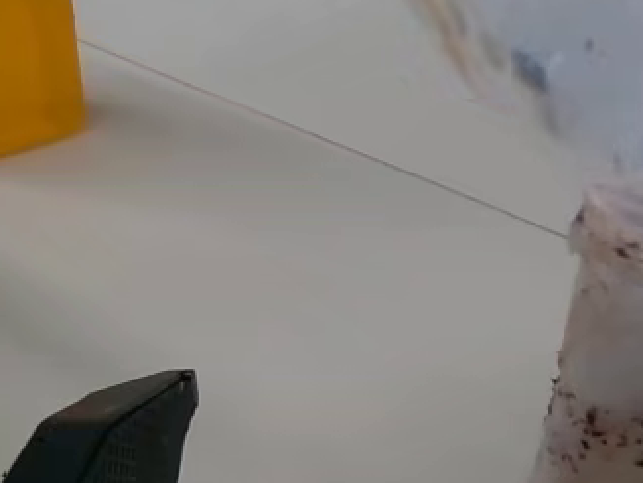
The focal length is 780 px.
What's the camera's distance to the spot at column 636, row 397 in mm? Number only.
Answer:
71
the spot at column 233, row 482 vs the spot at column 71, row 46, which is further away
Answer:
spot at column 71, row 46
How far does the camera sit from the spot at column 634, row 426 in mm? Number only.
Answer:
73
